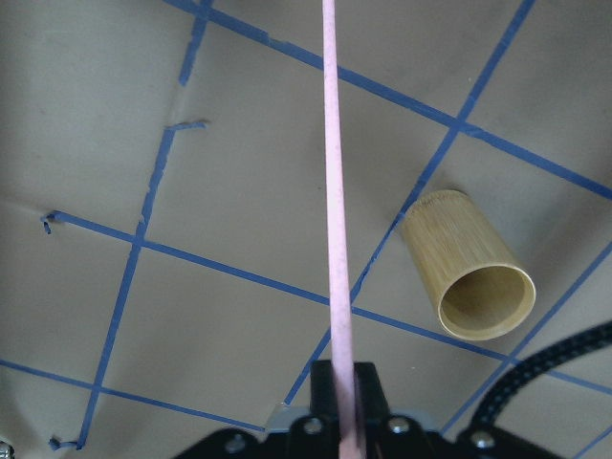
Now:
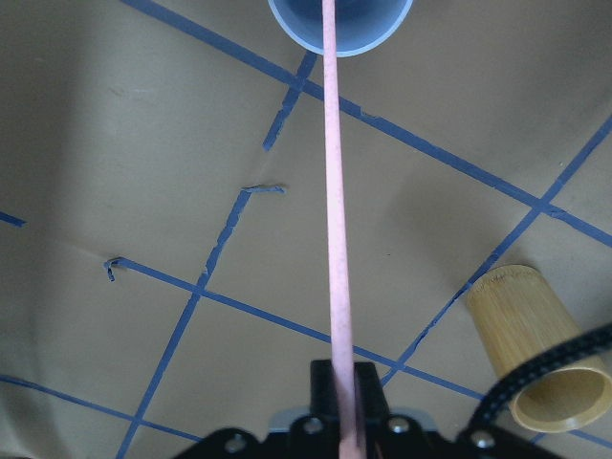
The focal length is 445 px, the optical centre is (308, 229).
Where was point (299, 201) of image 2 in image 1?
[223, 137]
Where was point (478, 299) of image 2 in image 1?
[412, 229]
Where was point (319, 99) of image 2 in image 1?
[228, 28]
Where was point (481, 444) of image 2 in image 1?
on the gripper
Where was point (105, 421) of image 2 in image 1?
[65, 391]
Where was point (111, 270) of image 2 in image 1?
[47, 224]
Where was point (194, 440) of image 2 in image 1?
[156, 405]
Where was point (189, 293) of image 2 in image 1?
[129, 244]
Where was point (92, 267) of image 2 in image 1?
[30, 223]
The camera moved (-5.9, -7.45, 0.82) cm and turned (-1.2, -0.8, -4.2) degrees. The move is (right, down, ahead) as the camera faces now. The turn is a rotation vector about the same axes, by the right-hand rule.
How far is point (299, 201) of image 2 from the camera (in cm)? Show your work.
Match in image 1: (223, 137)
Lens distortion: small
Without the rotation = (223, 137) rotated by (1.2, 0.8, 4.2) degrees = (236, 122)
Shift in y = 122 − 201 = -79 px
Pixels from centre = 122 − 229 = -107 px
Depth = (focal length × move down − pixels from centre × move ahead) ÷ shift = (445 × (-7.45) − (-107) × 0.82) ÷ (-79) = (-3315.25 − (-87.74)) ÷ (-79) = -3227.51 ÷ (-79) = 40.9 cm
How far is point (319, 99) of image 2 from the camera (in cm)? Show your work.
Match in image 1: (228, 28)
Lens distortion: small
Without the rotation = (228, 28) rotated by (1.2, 0.8, 4.2) degrees = (249, 12)
Shift in y = 12 − 99 = -87 px
Pixels from centre = 12 − 229 = -217 px
Depth = (focal length × move down − pixels from centre × move ahead) ÷ shift = (445 × (-7.45) − (-217) × 0.82) ÷ (-87) = (-3315.25 − (-177.94)) ÷ (-87) = -3137.31 ÷ (-87) = 36.1 cm
